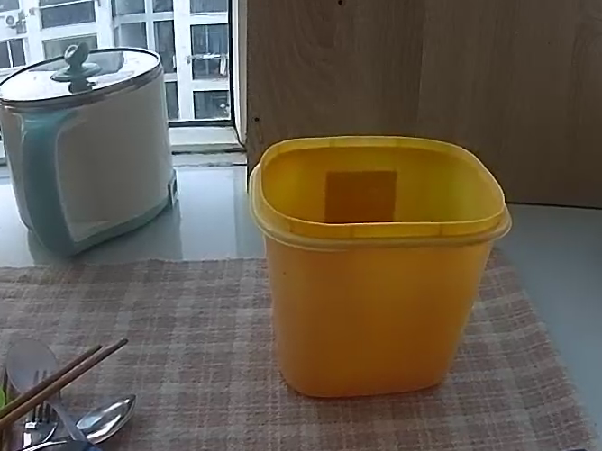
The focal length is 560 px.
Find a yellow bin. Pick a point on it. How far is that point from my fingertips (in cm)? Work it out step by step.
Where the fingertips would meet: pixel (327, 442), depth: about 12.9 cm
Yellow bin: pixel (381, 234), depth: about 27.6 cm
Ahead = object depth - fingertip depth = 27.6 - 12.9 = 14.7 cm
Right of the fingertips: about 2.8 cm
Down from the fingertips: about -6.4 cm
Distance = sqrt(ahead^2 + right^2 + down^2) = sqrt(14.7^2 + 2.8^2 + (-6.4)^2) = 16.3 cm
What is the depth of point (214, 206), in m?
0.568
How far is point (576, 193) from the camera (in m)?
0.603
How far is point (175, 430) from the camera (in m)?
0.343
